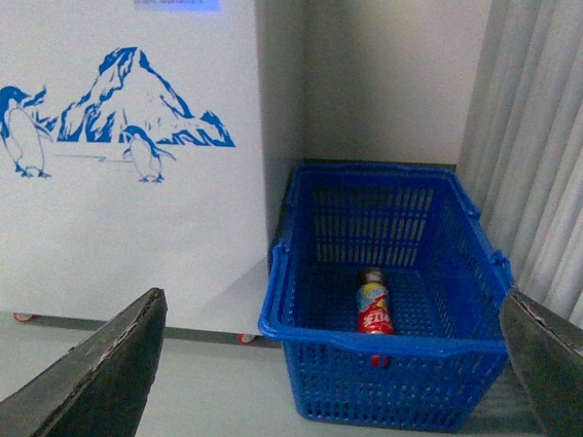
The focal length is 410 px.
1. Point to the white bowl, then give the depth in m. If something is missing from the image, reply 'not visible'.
not visible
